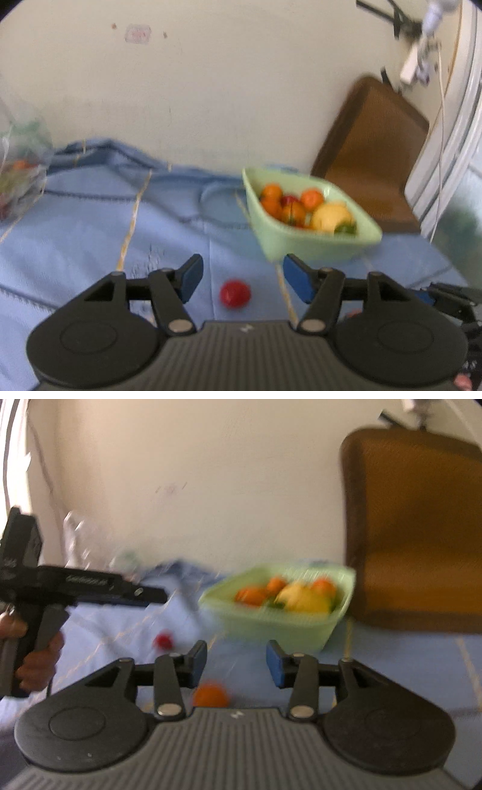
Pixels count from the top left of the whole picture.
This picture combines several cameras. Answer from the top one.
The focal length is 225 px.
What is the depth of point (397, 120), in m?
0.377
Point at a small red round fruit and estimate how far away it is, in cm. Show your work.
Pixel: (235, 293)
Endpoints: (218, 294), (251, 294)
Span in the image = 251 − 218 = 33 px
True span ≈ 2.6 cm
Depth = focal length × true span ÷ span in the image = 225 × 2.6 ÷ 33 = 17.7 cm
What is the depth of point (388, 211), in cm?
44.2
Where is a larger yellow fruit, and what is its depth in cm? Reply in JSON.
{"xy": [331, 215], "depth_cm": 25.9}
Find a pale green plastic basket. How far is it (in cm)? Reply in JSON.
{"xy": [313, 238], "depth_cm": 20.8}
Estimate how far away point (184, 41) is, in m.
0.233
